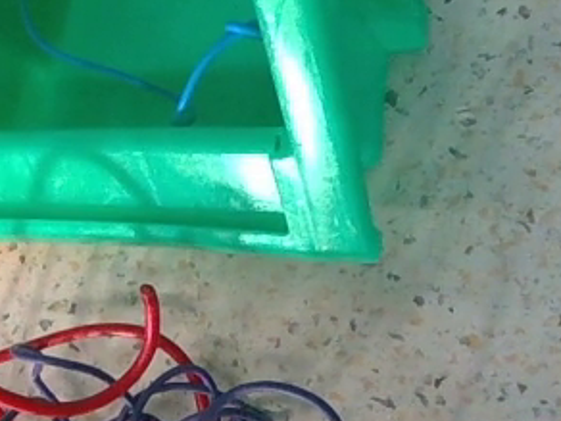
depth at the green bin located at column 316, row 4 (cm) = 11.2
farther from lens, the surface at column 350, row 108 or the surface at column 212, row 387 = surface at column 212, row 387
closer to viewer the surface at column 256, row 47 vs the surface at column 400, row 341 = surface at column 400, row 341
distance camera to the surface at column 535, row 320 (cm) = 15.1
the surface at column 496, row 208 depth from viewpoint (cm) = 15.9
